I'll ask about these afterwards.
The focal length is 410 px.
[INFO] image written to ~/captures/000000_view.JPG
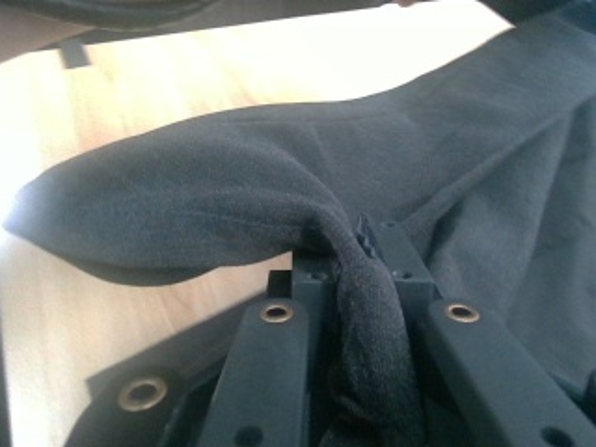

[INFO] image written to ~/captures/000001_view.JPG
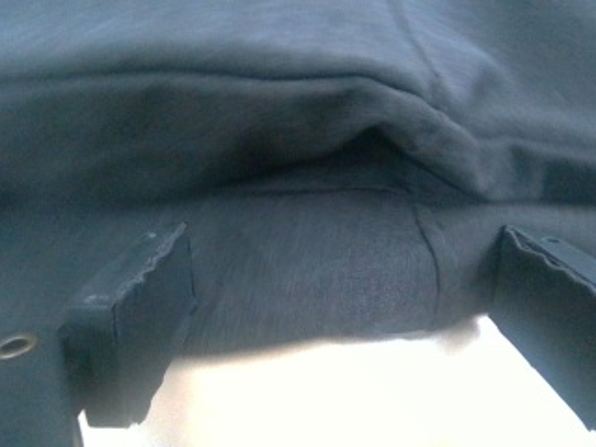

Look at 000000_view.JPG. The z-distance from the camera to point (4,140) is 31.1 cm.
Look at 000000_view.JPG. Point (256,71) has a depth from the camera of 40.6 cm.
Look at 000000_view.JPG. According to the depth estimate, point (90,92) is 35.6 cm from the camera.
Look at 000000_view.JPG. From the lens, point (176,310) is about 24.3 cm away.
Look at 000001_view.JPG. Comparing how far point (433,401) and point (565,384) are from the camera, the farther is point (433,401).
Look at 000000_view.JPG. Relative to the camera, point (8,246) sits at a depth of 25.7 cm.
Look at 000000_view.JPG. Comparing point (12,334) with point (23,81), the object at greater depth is point (23,81).
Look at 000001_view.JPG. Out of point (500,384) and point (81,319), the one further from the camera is point (500,384).
